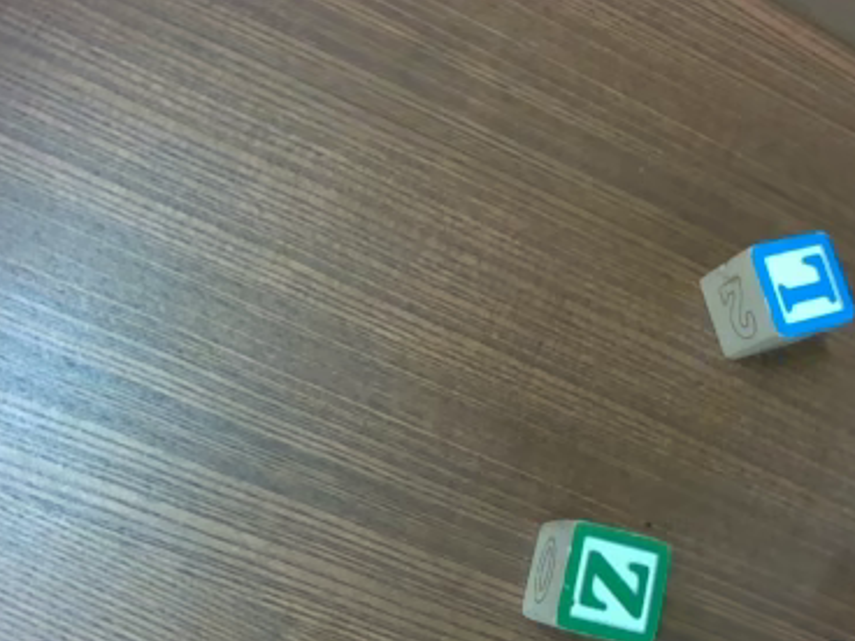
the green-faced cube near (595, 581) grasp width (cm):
3.8
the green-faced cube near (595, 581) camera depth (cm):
20.8
